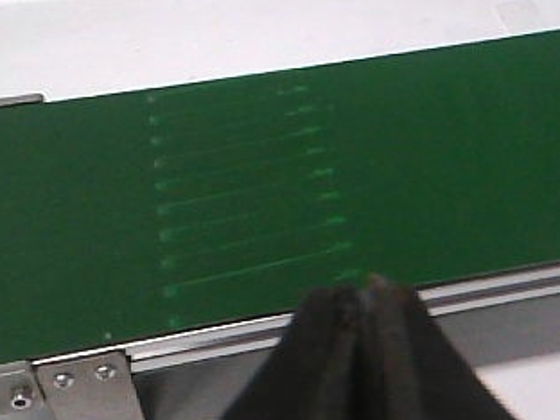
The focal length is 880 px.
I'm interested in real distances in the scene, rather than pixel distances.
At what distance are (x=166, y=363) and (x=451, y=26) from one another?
1.076ft

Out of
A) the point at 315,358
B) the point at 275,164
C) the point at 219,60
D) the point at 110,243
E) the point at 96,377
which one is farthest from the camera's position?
the point at 219,60

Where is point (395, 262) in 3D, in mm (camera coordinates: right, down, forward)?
(49, 22, 369)

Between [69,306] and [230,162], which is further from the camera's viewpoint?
[230,162]

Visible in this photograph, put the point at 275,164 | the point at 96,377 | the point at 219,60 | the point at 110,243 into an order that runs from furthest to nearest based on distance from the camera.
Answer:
the point at 219,60, the point at 275,164, the point at 110,243, the point at 96,377

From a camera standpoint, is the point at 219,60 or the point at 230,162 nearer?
the point at 230,162

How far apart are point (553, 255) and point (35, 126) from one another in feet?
0.82

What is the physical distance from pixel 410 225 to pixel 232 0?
0.949ft

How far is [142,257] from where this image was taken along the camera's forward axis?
1.246ft

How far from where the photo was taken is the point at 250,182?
40.5 centimetres

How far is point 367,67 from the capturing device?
1.486 feet

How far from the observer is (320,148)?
1.367 feet

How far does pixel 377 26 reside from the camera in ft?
1.92

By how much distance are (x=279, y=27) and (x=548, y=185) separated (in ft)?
0.85

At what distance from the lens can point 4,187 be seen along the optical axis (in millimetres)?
412

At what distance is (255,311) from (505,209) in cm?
11.9

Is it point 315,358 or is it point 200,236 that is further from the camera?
point 200,236

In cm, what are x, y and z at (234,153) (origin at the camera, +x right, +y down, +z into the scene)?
(-2.2, -2.7, 41.7)

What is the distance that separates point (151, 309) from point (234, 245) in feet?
0.14

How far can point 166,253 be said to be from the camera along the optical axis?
0.38m

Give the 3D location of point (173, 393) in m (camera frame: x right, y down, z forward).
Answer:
(-0.048, 0.083, 0.417)

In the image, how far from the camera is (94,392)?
366 millimetres

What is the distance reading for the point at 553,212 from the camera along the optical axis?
380mm
